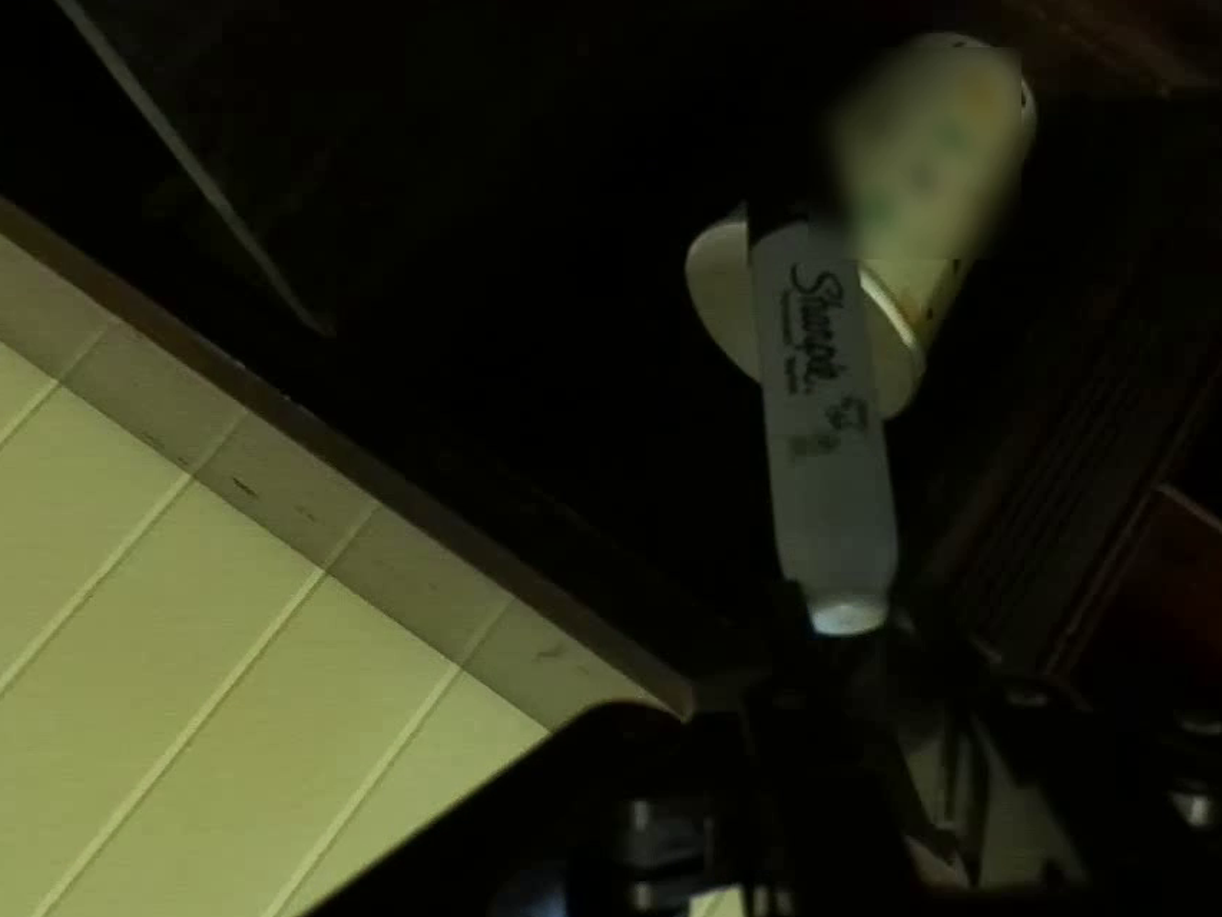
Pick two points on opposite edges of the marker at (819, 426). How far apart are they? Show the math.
Actual span ~ 1.9 cm
Opposite edges: (765, 433), (883, 420)
Span in the image = sqrt((883 - 765)**2 + (433 - 420)**2) = 119 px
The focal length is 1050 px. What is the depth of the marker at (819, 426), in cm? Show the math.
Distance = focal length * actual span / span in the image = 1050 * 1.9 / 119 = 16.8 cm
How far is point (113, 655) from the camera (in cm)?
45.7
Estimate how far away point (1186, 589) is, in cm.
30.0
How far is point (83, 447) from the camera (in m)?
0.484
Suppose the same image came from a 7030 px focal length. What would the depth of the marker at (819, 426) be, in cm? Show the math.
Distance = focal length * actual span / span in the image = 7030 * 1.9 / 119 = 112.2 cm
